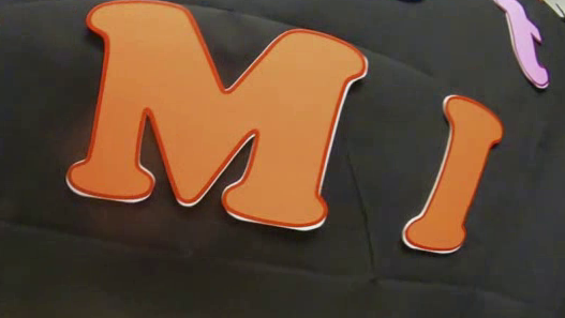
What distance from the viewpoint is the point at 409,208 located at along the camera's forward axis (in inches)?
20.37

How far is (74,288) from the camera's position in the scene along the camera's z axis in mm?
442

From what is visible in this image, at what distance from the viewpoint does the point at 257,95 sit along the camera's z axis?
0.437 metres

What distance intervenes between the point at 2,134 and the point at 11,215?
0.149 metres

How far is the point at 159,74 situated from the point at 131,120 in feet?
0.253

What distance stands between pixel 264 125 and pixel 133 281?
0.328m

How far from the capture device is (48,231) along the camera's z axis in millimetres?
417

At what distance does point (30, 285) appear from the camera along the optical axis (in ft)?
1.395

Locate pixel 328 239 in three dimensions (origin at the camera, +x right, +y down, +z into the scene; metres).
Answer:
(0.072, 0.129, 0.501)

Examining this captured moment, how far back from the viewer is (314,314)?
1.741ft

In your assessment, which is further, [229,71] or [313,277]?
[313,277]

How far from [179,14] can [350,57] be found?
226mm

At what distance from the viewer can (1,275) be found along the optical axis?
41.0 centimetres

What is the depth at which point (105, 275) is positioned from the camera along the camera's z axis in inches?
17.69

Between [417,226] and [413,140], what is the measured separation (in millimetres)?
150

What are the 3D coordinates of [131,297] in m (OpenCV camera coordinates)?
(-0.232, 0.245, 0.464)

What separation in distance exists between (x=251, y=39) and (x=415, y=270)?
47.6cm

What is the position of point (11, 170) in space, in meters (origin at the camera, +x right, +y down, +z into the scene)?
(-0.380, -0.002, 0.388)

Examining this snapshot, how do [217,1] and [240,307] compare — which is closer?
[217,1]

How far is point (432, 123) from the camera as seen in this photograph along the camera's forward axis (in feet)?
1.648
